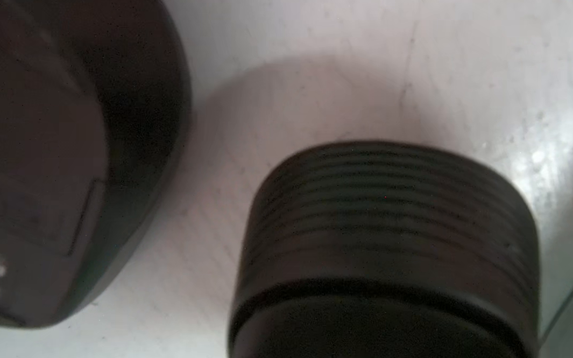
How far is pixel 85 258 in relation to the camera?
84mm

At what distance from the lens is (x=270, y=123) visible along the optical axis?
0.089m

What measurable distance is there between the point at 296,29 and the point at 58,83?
1.65 inches

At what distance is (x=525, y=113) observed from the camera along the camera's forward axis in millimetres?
69

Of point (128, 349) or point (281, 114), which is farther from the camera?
point (128, 349)

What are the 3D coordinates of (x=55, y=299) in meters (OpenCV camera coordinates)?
(-0.049, 0.025, 0.094)

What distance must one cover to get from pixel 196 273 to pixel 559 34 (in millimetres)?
109

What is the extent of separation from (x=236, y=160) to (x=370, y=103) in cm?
3.6

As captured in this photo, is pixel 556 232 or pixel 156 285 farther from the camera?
pixel 156 285

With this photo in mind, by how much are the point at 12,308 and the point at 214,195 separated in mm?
49

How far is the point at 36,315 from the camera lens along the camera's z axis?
9.9 centimetres

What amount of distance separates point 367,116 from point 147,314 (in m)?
0.092

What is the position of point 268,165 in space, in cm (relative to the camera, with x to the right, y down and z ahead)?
(-0.3, -0.3, 9.3)

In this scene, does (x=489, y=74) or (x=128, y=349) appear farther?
(x=128, y=349)

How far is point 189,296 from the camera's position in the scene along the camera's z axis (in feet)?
0.390

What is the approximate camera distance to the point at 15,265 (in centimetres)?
9.0

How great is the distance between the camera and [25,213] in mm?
80

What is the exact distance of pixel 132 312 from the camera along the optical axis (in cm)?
12.8

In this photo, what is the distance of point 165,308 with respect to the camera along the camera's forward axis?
0.405 feet

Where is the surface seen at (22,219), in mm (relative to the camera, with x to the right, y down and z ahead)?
(-47, 7, 81)

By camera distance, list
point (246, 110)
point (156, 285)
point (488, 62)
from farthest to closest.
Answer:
point (156, 285)
point (246, 110)
point (488, 62)

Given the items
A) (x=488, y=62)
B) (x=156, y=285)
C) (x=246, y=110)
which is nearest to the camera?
(x=488, y=62)

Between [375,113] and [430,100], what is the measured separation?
0.041 feet
